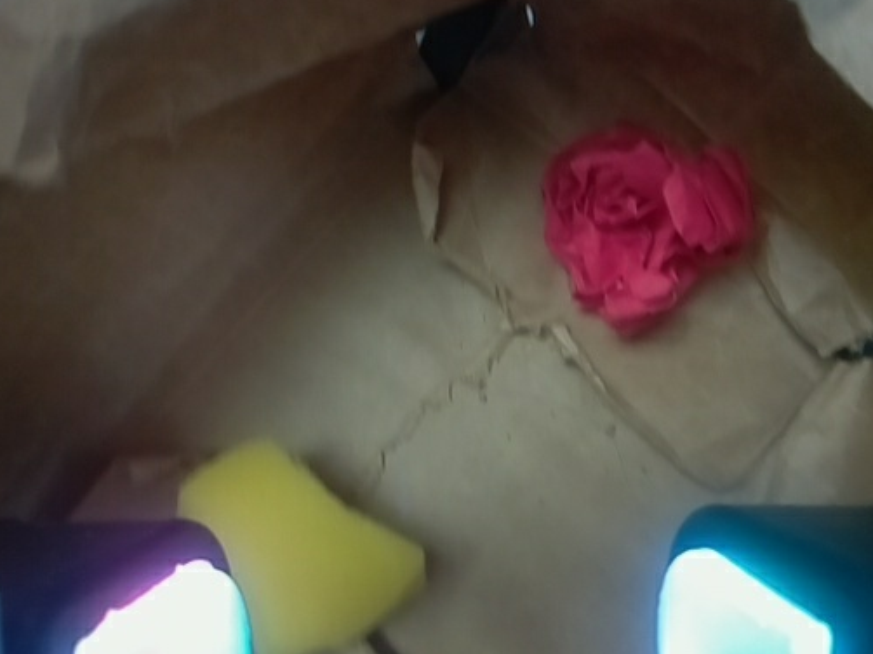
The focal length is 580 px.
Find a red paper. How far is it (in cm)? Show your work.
Location: (644, 218)
Endpoints: (569, 272), (714, 146)
Apparent size = sqrt((714 - 569)^2 + (272 - 146)^2) = 192 px
Actual size: about 5.6 cm
Distance = focal length * actual size / apparent size = 580 * 5.6 / 192 = 16.9 cm
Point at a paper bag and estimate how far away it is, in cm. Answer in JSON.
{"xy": [167, 192], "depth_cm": 16.2}
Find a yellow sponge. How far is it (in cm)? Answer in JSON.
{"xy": [301, 547], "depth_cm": 14.7}
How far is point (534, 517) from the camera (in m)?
0.184
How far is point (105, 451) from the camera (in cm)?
19.1
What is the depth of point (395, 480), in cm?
19.1
